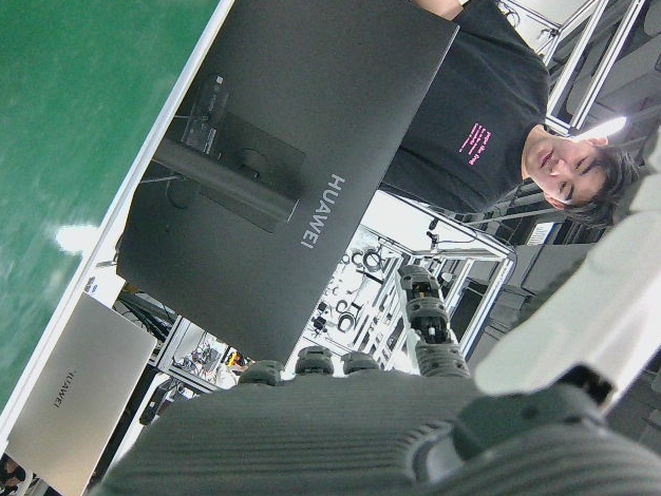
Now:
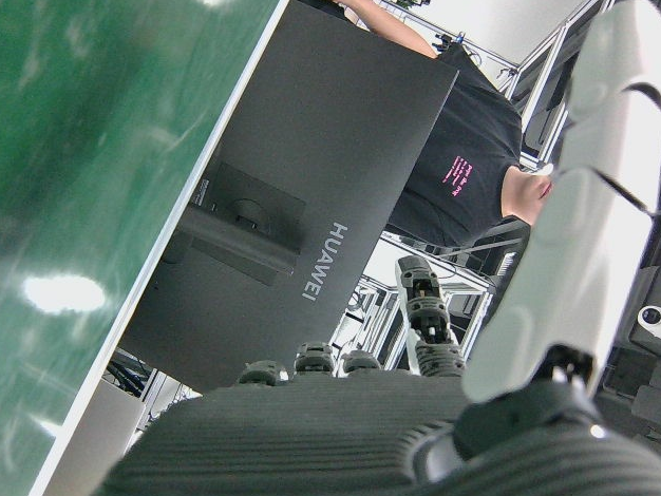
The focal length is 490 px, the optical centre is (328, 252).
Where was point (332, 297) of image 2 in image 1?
[329, 245]
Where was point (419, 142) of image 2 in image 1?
[416, 98]
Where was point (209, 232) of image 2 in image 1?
[212, 179]
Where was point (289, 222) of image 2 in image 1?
[290, 173]
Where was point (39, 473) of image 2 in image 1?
[35, 358]
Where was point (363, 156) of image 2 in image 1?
[362, 111]
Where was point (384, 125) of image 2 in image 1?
[383, 80]
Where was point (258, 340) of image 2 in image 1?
[259, 284]
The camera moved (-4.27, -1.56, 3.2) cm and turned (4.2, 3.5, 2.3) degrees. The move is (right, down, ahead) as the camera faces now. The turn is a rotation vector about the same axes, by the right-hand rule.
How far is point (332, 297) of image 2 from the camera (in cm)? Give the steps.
In image 1: (329, 245)
Lens distortion: small
Corrected for the turn = (329, 245) rotated by (-4.2, -3.5, -2.3) degrees = (299, 282)
Parallax in x = 299 - 332 = -33 px
Pixels from centre = 299 - 328 = -29 px
Depth = (focal length · move right - pixels from centre · move ahead) / parallax = (490 · (-4.27) - (-29) · 3.2) / (-33) = (-2092.3 - (-92.8)) / (-33) = -1999.5 / (-33) = 60.6 cm
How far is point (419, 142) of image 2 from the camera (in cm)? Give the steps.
In image 1: (416, 98)
Lens distortion: small
Corrected for the turn = (416, 98) rotated by (-4.2, -3.5, -2.3) degrees = (379, 135)
Parallax in x = 379 - 419 = -40 px
Pixels from centre = 379 - 328 = 51 px
Depth = (focal length · move right - pixels from centre · move ahead) / parallax = (490 · (-4.27) - 51 · 3.2) / (-40) = (-2092.3 - 163.2) / (-40) = -2255.5 / (-40) = 56.4 cm
